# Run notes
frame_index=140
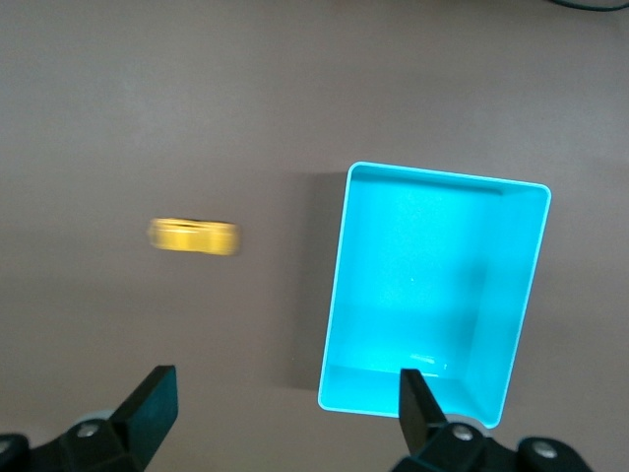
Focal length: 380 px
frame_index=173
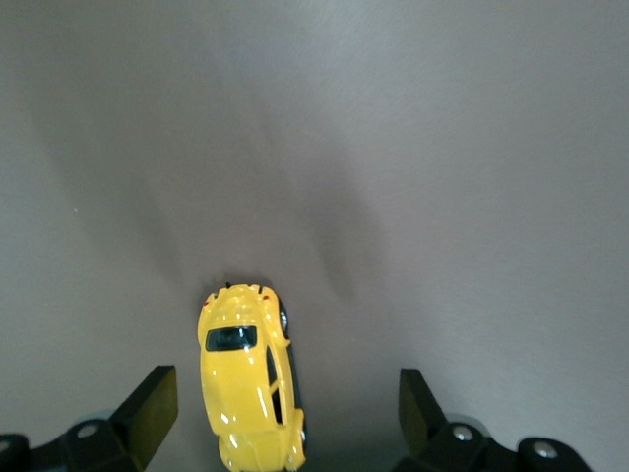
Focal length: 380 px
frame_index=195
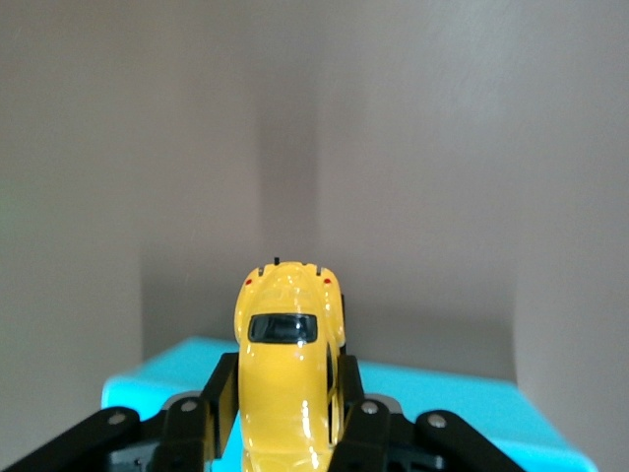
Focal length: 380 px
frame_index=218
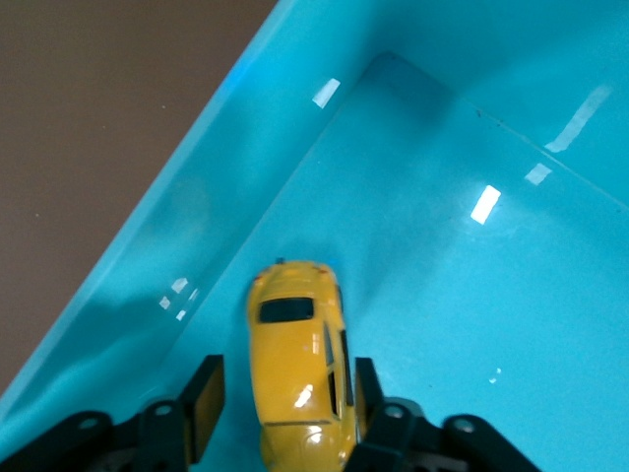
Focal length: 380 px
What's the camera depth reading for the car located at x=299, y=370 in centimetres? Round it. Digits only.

16

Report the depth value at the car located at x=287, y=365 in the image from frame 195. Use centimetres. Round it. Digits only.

14

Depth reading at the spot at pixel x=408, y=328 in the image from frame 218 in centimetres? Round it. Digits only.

20

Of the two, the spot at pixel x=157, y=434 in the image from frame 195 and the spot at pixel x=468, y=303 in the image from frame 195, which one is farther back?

spot at pixel x=468, y=303 in the image from frame 195

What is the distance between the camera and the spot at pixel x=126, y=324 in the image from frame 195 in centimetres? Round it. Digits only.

37

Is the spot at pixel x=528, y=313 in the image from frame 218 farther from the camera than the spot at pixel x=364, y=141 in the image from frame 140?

No

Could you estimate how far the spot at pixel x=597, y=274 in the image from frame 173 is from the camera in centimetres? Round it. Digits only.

20

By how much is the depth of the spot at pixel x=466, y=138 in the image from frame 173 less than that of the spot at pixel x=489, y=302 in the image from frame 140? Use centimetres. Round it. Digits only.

34

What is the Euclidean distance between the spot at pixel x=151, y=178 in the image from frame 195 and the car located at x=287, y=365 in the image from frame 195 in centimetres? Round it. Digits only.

27

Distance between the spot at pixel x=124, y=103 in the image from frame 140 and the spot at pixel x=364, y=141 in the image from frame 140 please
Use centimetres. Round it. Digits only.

35

